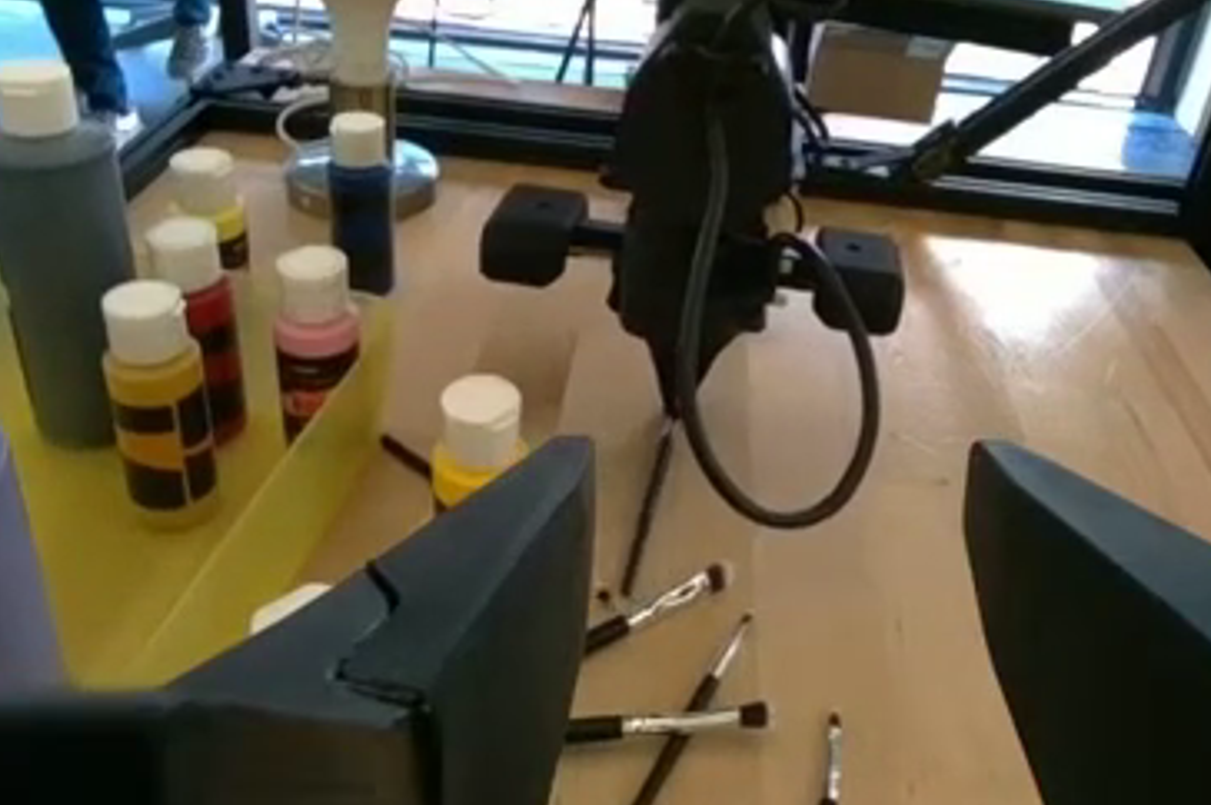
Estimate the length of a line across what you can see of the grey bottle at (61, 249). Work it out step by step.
Real size ≈ 16.1 cm
Edges: (26, 64), (98, 443)
Size in pixels = √((98 − 26)² + (443 − 64)²) = 386 px
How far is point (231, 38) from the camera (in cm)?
227.9
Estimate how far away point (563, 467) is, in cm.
9.5
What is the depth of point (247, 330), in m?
0.529
